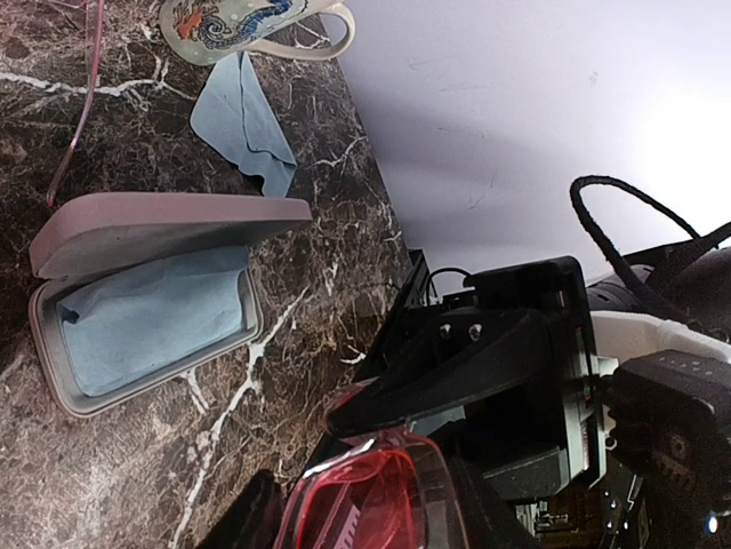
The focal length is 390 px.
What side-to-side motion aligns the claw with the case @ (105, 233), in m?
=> left: 0.095
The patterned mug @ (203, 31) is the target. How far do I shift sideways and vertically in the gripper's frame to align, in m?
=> left: 0.119 and up: 0.158
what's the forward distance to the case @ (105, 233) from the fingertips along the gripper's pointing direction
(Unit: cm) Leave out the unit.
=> 5.7
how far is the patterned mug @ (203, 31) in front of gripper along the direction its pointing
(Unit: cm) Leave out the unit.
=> 23.2
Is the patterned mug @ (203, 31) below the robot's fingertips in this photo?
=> no
